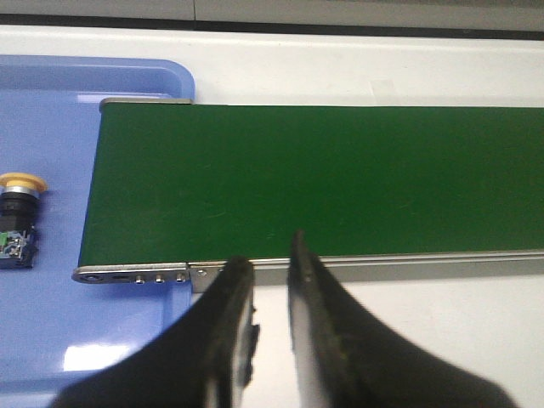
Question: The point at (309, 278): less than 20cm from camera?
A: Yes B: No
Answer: A

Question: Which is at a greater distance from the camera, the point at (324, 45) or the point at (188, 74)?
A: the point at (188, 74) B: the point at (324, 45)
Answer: B

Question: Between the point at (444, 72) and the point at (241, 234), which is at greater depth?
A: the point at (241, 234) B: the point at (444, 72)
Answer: B

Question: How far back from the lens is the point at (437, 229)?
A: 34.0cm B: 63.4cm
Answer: A

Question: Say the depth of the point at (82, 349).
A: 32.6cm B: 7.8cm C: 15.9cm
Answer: A

